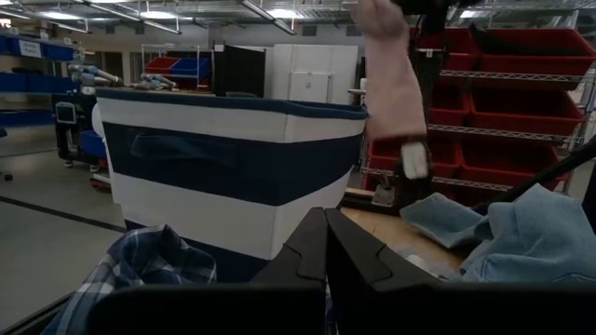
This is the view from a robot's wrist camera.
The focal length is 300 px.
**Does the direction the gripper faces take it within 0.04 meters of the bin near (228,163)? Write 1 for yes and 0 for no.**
0

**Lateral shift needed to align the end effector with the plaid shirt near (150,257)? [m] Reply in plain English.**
It comes to 0.105 meters left.

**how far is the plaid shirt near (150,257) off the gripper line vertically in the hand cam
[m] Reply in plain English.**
Just 0.061 meters down.

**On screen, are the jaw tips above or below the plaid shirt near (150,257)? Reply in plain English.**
The jaw tips appear above the plaid shirt near (150,257) in the photo.

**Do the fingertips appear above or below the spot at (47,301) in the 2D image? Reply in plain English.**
The fingertips appear above the spot at (47,301) in the 2D image.

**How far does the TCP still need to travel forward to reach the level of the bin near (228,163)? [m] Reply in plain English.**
Approximately 0.176 meters.

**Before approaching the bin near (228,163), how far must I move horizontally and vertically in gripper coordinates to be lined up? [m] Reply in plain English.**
Move the gripper 0.079 meters left and 0.036 meters down.

